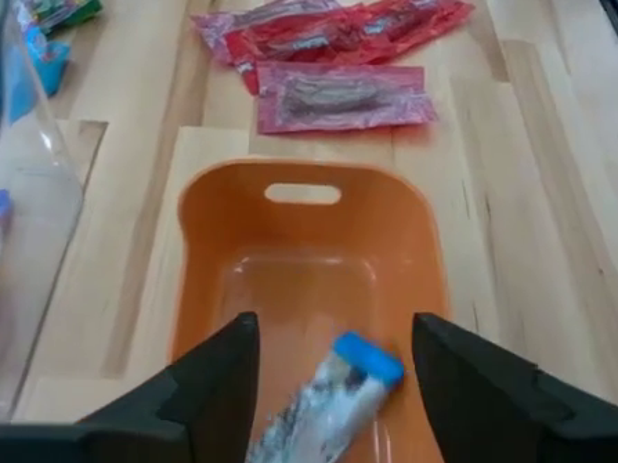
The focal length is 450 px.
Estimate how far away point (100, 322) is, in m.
0.21
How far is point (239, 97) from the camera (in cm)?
29.0
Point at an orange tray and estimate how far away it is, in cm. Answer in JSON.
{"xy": [310, 257], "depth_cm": 22.8}
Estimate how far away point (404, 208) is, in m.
0.19
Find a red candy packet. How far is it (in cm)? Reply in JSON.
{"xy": [328, 97], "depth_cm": 28.3}
